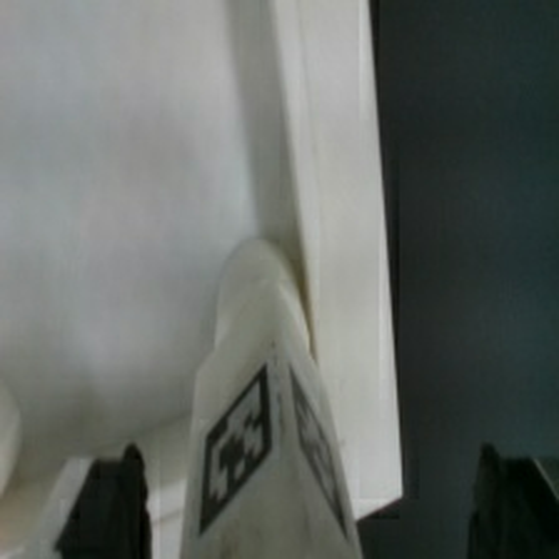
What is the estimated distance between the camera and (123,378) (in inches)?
6.36

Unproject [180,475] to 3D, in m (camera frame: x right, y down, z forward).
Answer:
(-0.038, 0.042, 0.147)

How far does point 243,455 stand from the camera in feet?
0.29

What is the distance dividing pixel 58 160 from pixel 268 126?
2.99 inches

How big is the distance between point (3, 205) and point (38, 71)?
3.2 centimetres

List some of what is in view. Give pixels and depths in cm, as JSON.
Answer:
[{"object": "white tabletop panel", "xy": [113, 200], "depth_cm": 14.7}, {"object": "white leg", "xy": [258, 413], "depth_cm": 9.3}]

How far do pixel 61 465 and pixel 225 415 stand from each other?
0.344ft

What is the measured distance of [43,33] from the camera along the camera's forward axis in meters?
0.13

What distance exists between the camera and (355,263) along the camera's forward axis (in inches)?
5.20

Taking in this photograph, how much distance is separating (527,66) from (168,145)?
0.14 metres

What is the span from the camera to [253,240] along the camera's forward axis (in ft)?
0.51

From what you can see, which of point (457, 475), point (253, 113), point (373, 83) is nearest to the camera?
point (373, 83)

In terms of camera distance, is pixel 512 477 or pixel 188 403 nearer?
pixel 512 477

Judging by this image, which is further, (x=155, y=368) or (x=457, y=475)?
(x=457, y=475)

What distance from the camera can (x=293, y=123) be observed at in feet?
0.40

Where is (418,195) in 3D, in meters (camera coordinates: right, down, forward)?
(0.054, -0.018, 0.160)

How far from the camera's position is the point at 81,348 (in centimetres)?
15.7

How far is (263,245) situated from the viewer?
152 mm
